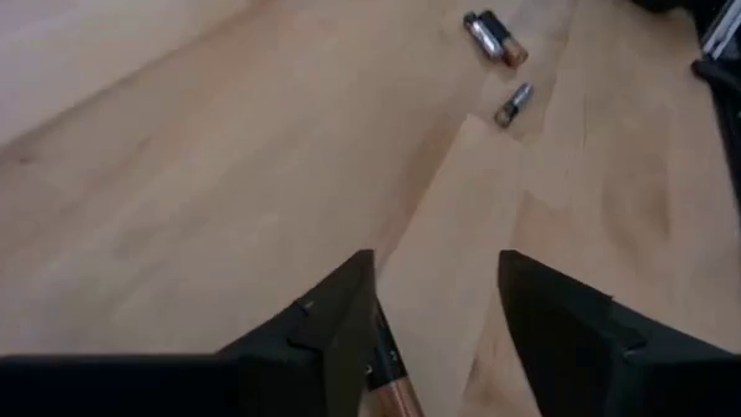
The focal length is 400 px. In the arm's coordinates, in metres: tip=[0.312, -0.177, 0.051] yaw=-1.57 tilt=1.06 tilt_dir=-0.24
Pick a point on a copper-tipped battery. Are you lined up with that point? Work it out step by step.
Copper-tipped battery: pixel (387, 386)
Spot straight below the gripper: (382, 320)
Offset right in the picture ≈ 0.002 m
Offset up in the picture ≈ -0.022 m
Picture right, in the arm's axes = (cos(yaw), sin(yaw)) = (cos(-1.57), sin(-1.57)) = (0.001, -1.000)
Picture up, in the arm's axes = (-sin(yaw), cos(yaw)) = (1.000, 0.001)
Move = offset right × picture right + offset up × picture up = 0.002 × (0.001, -1.000) + (-0.022) × (1.000, 0.001) = (-0.022, -0.002) m
Target = tip + move = (0.312, -0.177) + (-0.022, -0.002) = (0.290, -0.179) m
Length of the move = √((-0.022)² + (-0.002)²) = 0.022 m
Lined up (within 0.02 m)? 0.022 ≥ 0.02, so no
